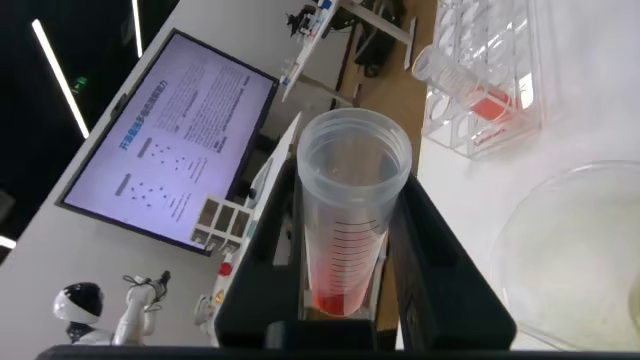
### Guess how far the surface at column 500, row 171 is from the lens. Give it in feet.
Around 1.0 feet.

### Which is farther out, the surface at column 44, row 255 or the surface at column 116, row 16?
The surface at column 116, row 16.

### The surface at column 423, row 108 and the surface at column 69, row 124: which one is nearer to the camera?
The surface at column 423, row 108.

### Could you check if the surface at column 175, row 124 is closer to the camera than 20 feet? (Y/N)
Y.

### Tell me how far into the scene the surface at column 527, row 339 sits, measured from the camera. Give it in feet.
Around 0.8 feet.

